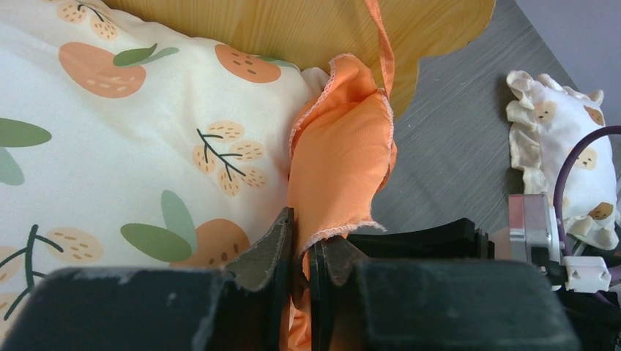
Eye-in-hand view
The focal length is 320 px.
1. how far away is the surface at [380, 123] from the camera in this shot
0.139 m
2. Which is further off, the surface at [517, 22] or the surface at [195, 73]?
The surface at [517, 22]
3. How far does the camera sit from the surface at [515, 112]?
0.467 m
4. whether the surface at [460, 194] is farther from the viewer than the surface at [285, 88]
Yes
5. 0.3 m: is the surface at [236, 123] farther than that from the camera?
No
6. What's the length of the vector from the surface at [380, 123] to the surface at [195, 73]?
0.109 m
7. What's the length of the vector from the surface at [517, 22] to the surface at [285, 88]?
0.583 m
